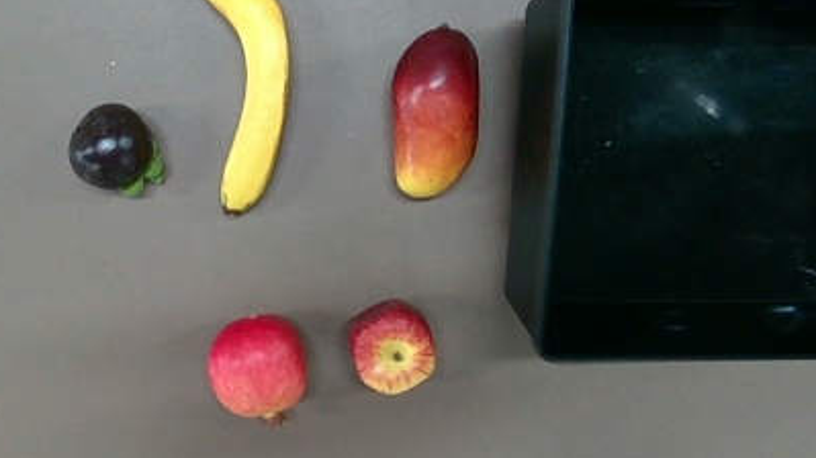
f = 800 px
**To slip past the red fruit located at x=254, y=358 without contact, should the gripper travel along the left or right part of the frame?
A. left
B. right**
B

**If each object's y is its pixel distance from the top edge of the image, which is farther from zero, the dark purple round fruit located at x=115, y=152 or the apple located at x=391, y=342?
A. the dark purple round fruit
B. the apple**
B

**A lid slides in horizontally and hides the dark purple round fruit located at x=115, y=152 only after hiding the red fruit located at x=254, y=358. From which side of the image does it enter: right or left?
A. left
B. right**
B

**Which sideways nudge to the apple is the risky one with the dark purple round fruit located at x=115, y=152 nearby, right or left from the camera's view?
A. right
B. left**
B

